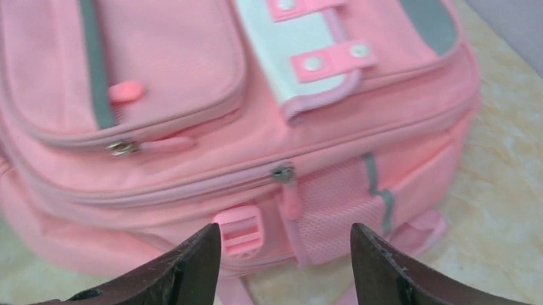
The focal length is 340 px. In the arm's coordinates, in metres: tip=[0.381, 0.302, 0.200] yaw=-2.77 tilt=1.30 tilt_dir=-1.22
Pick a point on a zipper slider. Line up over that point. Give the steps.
Zipper slider: pixel (282, 174)
Spot straight below the gripper: (279, 290)
Error right in the picture ≈ -0.001 m
Error up in the picture ≈ 0.058 m
Picture right, in the arm's axes = (cos(yaw), sin(yaw)) = (cos(-2.77), sin(-2.77)) = (-0.932, -0.363)
Picture up, in the arm's axes = (-sin(yaw), cos(yaw)) = (0.363, -0.932)
Move = error right · picture right + error up · picture up = -0.001 · (-0.932, -0.363) + 0.058 · (0.363, -0.932) = (0.022, -0.054) m
Goal = tip + move = (0.381, 0.302) + (0.022, -0.054) = (0.403, 0.248) m
Length of the move = √(0.022² + (-0.054)²) = 0.058 m
Lined up before the move (within 0.02 m)? 0.058 ≥ 0.02, so no
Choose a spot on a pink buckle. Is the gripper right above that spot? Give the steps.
Pink buckle: pixel (318, 65)
Spot straight below the gripper: (279, 290)
Error right in the picture ≈ 0.022 m
Error up in the picture ≈ 0.126 m
Picture right, in the arm's axes = (cos(yaw), sin(yaw)) = (cos(-2.77), sin(-2.77)) = (-0.932, -0.363)
Picture up, in the arm's axes = (-sin(yaw), cos(yaw)) = (0.363, -0.932)
Move = error right · picture right + error up · picture up = 0.022 · (-0.932, -0.363) + 0.126 · (0.363, -0.932) = (0.025, -0.125) m
Goal = tip + move = (0.381, 0.302) + (0.025, -0.125) = (0.406, 0.177) m
Length of the move = √(0.025² + (-0.125)²) = 0.127 m
Lined up (within 0.02 m)? 0.127 ≥ 0.02, so no
